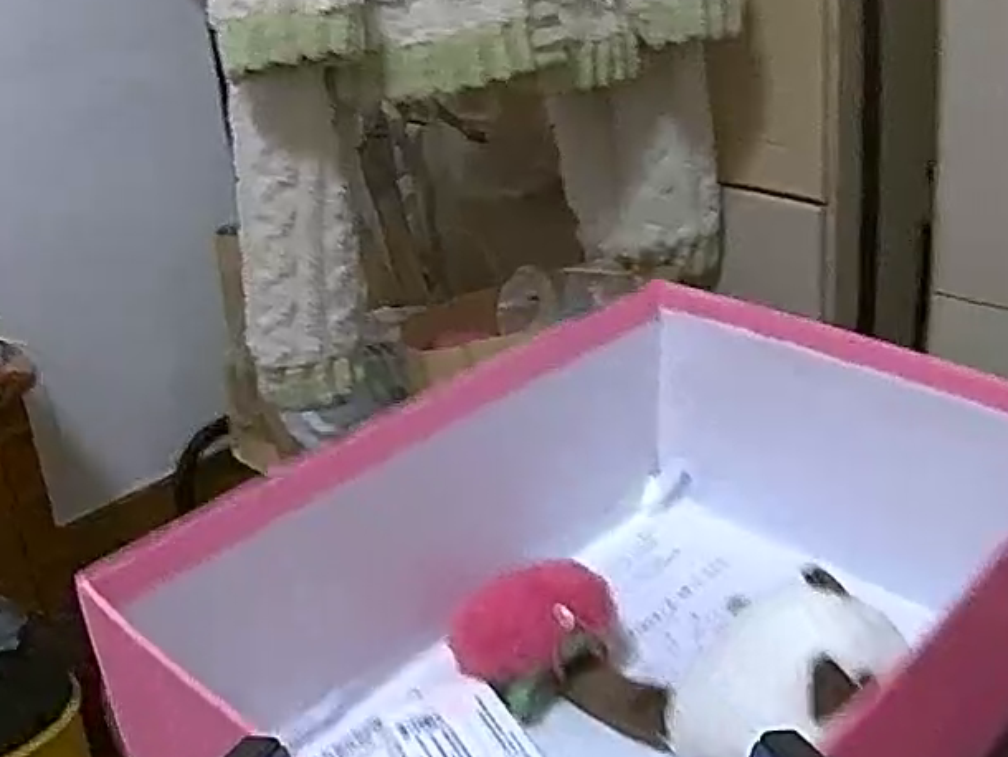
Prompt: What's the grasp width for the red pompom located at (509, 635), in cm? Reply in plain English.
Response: The red pompom located at (509, 635) has a width of 3.8 centimeters.

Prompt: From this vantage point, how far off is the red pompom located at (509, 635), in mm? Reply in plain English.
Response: The distance from the camera to the red pompom located at (509, 635) is 431 millimeters.

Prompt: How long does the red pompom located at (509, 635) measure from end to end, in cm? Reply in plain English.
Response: The length of the red pompom located at (509, 635) is about 6.1 centimeters.

